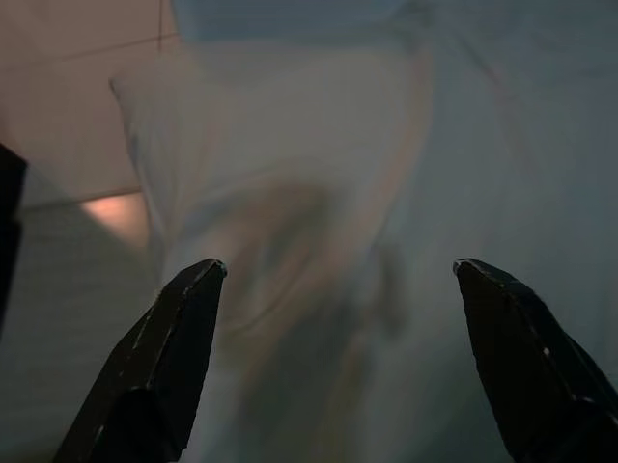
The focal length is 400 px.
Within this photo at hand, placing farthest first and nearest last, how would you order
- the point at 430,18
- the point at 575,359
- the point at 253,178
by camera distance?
the point at 430,18 → the point at 253,178 → the point at 575,359

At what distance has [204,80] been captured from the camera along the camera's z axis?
30.1 cm

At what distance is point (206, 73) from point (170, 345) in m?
0.278

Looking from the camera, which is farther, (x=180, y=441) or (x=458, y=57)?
(x=458, y=57)

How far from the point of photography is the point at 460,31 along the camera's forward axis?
1.104ft

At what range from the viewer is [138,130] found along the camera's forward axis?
28.7 cm

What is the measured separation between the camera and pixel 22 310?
826 millimetres

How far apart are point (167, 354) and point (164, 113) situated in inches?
10.06

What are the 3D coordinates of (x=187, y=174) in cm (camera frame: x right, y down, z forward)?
(-8.2, -3.7, 25.9)

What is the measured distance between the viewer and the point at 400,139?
27.4cm

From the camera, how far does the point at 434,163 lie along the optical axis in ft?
0.873

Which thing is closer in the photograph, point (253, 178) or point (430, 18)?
point (253, 178)

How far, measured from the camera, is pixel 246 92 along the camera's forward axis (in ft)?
0.968

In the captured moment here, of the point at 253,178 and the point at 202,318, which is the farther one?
the point at 253,178

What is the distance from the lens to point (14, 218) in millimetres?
847

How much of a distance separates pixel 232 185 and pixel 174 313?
7.04 inches

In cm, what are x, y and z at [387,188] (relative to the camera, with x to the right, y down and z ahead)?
(4.9, -2.7, 25.8)

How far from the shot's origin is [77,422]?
6.1 centimetres

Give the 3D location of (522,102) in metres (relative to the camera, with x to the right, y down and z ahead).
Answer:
(0.157, -0.095, 0.292)

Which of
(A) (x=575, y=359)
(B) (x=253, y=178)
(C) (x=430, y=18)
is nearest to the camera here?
(A) (x=575, y=359)

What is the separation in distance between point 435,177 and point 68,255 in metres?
0.850

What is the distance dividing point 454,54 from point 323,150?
14.9 cm

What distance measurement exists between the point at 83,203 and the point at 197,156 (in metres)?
0.747
